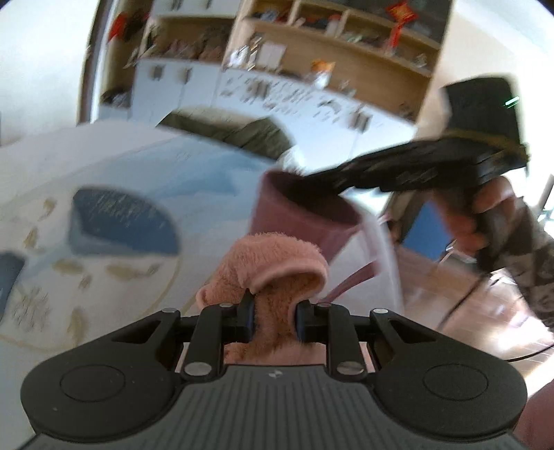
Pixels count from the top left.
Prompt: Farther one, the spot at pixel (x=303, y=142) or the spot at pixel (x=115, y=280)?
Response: The spot at pixel (x=303, y=142).

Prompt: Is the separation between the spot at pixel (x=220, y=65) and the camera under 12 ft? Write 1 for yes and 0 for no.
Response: 1

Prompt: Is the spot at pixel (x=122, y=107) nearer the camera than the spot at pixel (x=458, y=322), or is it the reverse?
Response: The spot at pixel (x=458, y=322).

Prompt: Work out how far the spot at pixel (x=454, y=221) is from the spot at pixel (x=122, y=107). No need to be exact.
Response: 10 ft.

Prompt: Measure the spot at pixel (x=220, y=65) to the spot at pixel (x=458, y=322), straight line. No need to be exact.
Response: 9 ft.

